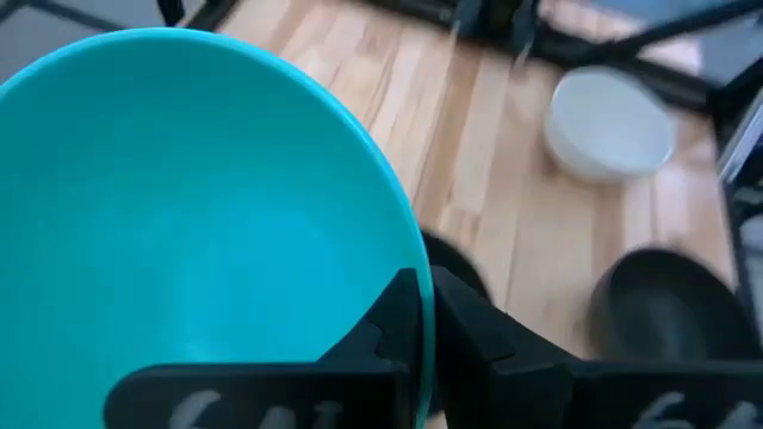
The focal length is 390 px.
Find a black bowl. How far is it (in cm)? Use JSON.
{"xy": [669, 316], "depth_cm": 39.5}
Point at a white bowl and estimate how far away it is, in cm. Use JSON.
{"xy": [610, 124], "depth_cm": 50.1}
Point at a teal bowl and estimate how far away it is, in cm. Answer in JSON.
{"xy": [203, 197], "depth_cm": 14.3}
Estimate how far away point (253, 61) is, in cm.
9.7
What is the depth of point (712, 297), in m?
0.377
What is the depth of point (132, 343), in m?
0.143
